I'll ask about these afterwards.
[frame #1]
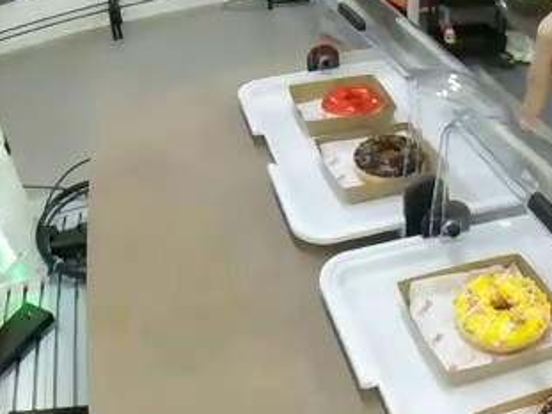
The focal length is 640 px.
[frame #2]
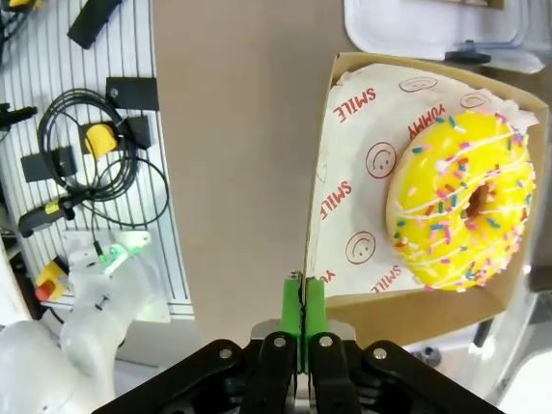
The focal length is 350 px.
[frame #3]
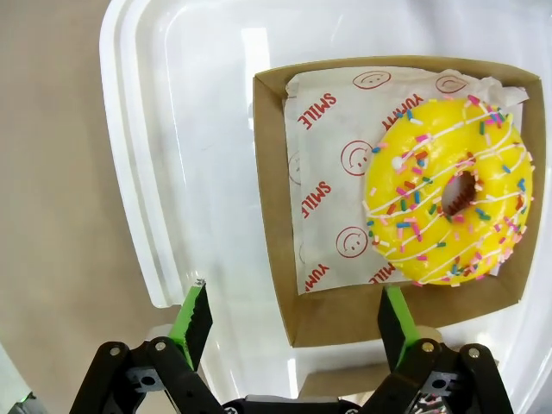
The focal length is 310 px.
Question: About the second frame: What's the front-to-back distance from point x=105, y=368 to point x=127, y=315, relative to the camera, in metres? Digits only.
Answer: 0.11

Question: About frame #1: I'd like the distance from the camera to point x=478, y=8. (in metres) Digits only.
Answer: 3.36

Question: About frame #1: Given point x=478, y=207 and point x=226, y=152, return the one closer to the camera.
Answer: point x=478, y=207

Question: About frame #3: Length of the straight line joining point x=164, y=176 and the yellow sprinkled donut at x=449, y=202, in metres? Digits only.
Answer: 0.15

